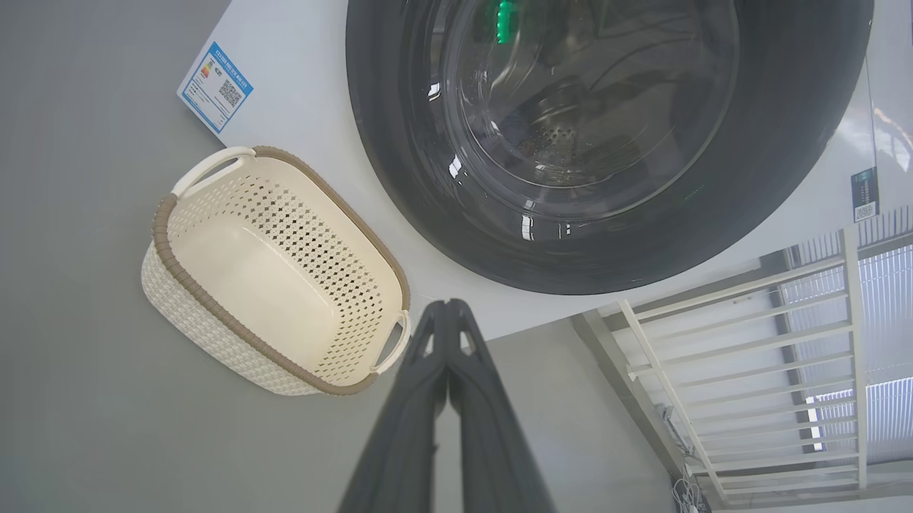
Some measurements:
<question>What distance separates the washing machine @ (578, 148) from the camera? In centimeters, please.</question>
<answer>40.6 centimeters</answer>
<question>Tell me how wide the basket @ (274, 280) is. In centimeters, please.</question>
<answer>28.2 centimeters</answer>
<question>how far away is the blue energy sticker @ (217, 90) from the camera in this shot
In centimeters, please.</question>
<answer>43.3 centimeters</answer>
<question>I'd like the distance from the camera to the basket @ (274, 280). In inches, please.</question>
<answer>19.6 inches</answer>
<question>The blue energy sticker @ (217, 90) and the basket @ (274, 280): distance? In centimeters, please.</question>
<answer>26.2 centimeters</answer>
